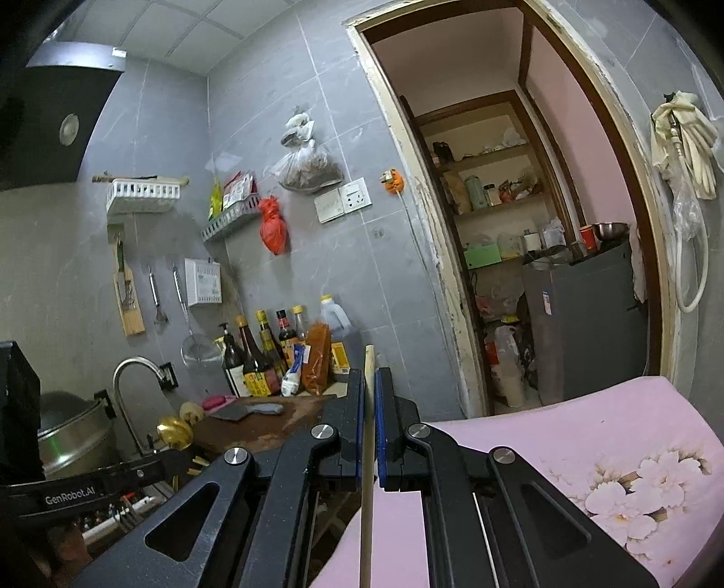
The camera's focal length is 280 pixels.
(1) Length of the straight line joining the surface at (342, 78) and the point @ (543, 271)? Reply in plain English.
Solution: 1035 mm or so.
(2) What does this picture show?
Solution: A black two-jawed gripper holds a thin wooden stick in a tiled kitchen, with bottles and hanging utensils on the left and a doorway to a shelved room on the right.
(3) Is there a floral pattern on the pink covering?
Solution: Yes, it has flowers on it.
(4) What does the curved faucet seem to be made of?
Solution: Shiny metal
